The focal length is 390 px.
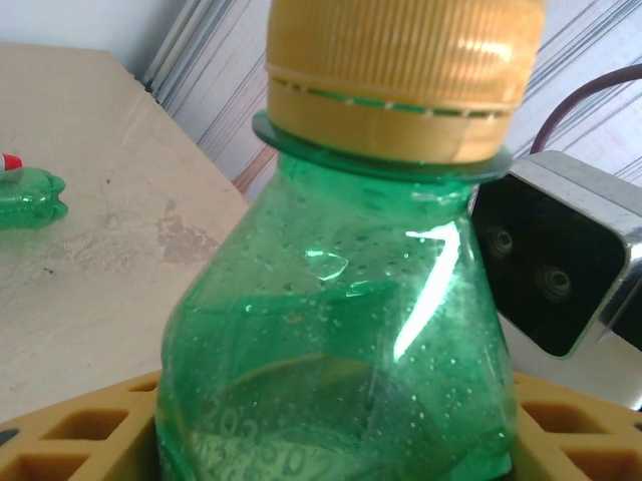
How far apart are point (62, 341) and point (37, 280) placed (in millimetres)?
69

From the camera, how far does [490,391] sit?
0.210 ft

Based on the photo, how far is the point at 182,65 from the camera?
2.410ft

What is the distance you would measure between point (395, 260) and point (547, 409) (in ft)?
0.134

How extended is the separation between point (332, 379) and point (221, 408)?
1.8 centimetres

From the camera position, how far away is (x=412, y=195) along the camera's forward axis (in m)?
0.061

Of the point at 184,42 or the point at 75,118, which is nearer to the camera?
the point at 75,118

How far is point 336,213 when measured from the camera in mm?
63

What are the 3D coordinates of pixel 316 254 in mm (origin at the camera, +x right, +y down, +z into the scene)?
(0, 3, 63)

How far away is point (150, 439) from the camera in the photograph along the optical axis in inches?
2.70

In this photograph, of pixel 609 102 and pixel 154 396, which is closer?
pixel 154 396

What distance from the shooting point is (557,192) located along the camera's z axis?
0.301 feet

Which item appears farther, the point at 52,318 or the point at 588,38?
the point at 588,38

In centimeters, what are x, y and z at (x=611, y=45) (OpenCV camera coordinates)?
(37.2, -24.3, 48.9)

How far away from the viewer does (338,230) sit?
63 mm

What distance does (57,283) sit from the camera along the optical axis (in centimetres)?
39.1
